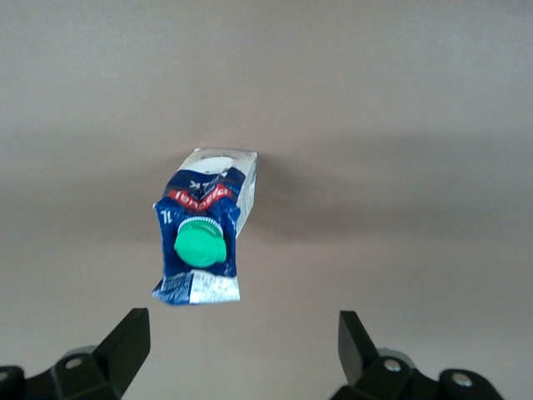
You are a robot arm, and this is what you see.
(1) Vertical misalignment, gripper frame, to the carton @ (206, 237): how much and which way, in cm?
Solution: Up: 3.2cm
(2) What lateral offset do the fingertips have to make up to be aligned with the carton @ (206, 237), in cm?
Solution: Left: 2.9cm
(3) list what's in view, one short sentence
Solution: A drink carton on a plain surface and two black gripper fingers.
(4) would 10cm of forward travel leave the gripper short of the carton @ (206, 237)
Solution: No
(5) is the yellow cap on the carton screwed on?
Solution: The cap is green, not yellow.
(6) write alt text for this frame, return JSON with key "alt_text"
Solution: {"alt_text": "A blue and white carton with a green cap on a plain grey surface, with two black gripper fingers at the bottom edge."}
